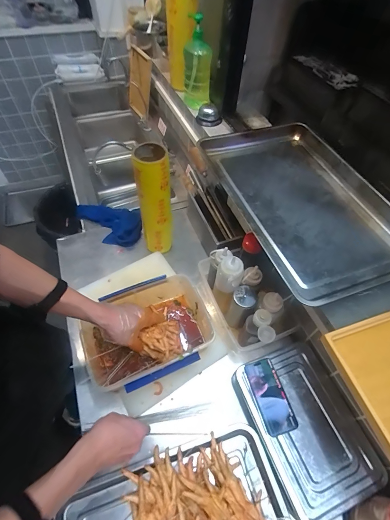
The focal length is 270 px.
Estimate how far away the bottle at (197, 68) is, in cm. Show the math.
Edge pixels: (197, 12), (197, 111)
Real span ≈ 33.5 cm
Span in the image = 111 - 12 = 99 px
Distance from the camera = focal length × real span / span in the image = 270 × 33.5 / 99 = 91.4 cm
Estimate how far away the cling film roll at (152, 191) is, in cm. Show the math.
Edge pixels: (148, 142), (162, 253)
Real span ≈ 32.8 cm
Span in the image = √((162 - 148)² + (253 - 142)²) = 112 px
Distance from the camera = focal length × real span / span in the image = 270 × 32.8 / 112 = 79.1 cm
